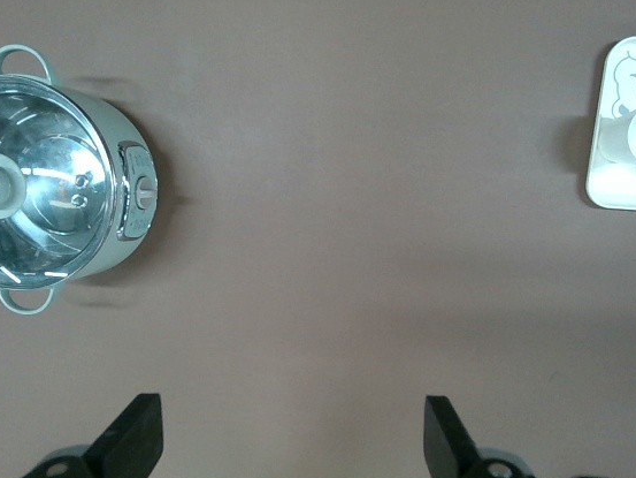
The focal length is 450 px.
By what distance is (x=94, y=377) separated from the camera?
673 millimetres

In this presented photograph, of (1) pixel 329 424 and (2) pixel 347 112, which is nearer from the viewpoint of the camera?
(2) pixel 347 112

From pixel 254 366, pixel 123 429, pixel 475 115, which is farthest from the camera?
pixel 254 366

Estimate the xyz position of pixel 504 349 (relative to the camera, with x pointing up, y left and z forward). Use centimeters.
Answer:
(-16.1, -27.2, 64.2)

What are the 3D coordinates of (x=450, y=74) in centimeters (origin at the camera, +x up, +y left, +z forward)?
(22.1, -17.8, 60.1)

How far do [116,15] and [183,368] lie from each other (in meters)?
0.505

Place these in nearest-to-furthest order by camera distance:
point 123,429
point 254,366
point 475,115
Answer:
1. point 123,429
2. point 475,115
3. point 254,366

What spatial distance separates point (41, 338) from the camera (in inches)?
26.35

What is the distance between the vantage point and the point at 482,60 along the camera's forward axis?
59.7 centimetres

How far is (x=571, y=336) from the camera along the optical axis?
2.086 feet

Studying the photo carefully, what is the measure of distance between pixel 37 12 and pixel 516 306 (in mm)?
782

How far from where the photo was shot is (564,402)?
64.7 cm

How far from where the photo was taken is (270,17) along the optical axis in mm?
602

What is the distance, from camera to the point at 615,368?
2.094 ft

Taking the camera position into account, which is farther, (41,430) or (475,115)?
(41,430)

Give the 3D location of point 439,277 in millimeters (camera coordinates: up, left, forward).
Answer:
(-54, -174, 633)

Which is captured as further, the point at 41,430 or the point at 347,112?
the point at 41,430

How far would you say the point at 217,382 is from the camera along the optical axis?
2.185 ft

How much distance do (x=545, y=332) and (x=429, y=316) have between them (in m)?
0.170

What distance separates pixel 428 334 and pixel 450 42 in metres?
0.404

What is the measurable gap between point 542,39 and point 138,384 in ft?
2.470

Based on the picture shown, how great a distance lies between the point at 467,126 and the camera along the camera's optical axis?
608 millimetres

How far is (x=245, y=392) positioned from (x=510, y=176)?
0.493 metres
